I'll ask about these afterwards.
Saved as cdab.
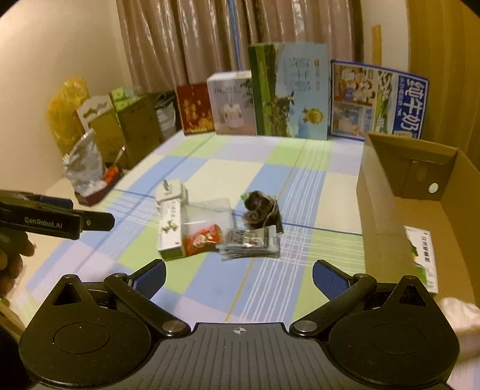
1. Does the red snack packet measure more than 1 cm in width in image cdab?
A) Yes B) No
A) Yes
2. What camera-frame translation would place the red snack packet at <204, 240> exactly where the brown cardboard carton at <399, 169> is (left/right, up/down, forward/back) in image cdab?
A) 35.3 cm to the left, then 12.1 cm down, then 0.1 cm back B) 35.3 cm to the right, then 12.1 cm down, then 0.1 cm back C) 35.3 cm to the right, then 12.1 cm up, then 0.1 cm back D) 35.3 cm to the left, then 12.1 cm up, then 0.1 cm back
C) 35.3 cm to the right, then 12.1 cm up, then 0.1 cm back
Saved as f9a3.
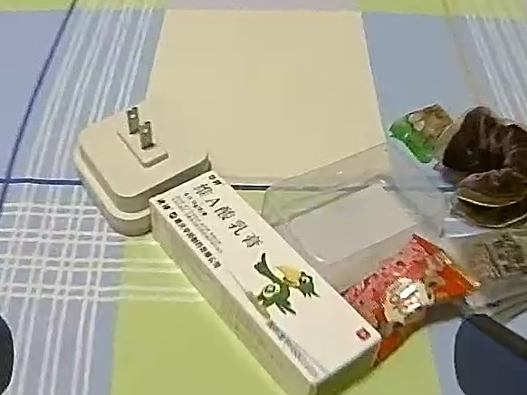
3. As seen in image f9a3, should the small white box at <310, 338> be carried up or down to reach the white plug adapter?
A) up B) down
A) up
